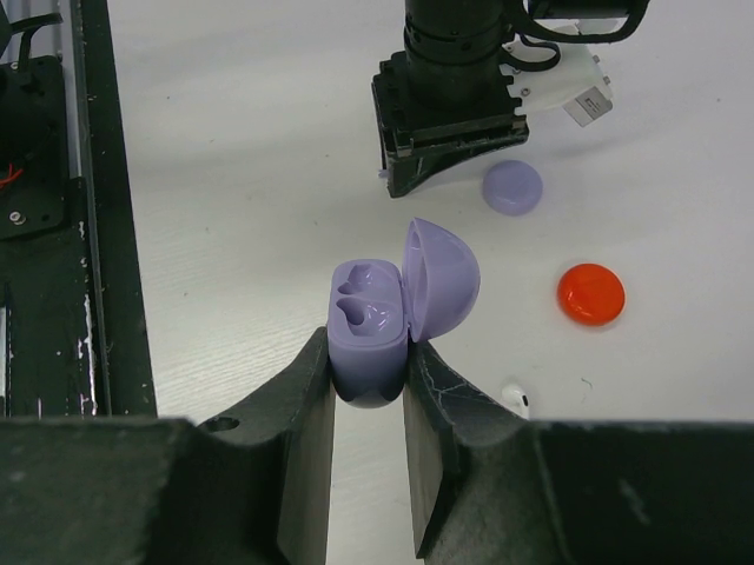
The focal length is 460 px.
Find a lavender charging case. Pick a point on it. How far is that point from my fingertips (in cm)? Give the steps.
Where the fingertips would meet: at (371, 336), depth ≈ 14.9 cm
Lavender charging case: at (381, 306), depth ≈ 12.3 cm
Forward = object depth − fingertip depth = 12.3 − 14.9 = -2.6 cm
Right of the fingertips ≈ 0.3 cm
Down from the fingertips ≈ -1.1 cm
Total distance = √(forward² + right² + down²) = √((-2.6)² + 0.3² + (-1.1)²) = 2.8 cm
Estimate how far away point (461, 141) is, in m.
0.311
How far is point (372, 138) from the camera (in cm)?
41.9
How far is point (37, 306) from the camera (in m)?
0.358
